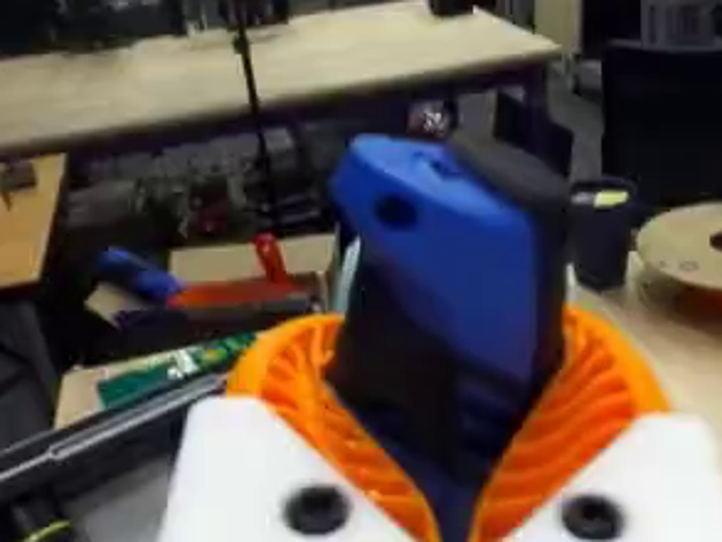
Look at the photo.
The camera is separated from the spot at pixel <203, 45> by 8.2 feet.
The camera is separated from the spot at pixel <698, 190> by 5.2 feet.
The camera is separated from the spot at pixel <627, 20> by 12.4 feet.
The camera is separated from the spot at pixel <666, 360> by 2.7 feet.
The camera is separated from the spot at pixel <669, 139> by 5.1 feet.
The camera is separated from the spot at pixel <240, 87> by 6.7 feet.
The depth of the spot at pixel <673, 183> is 5.2 feet.
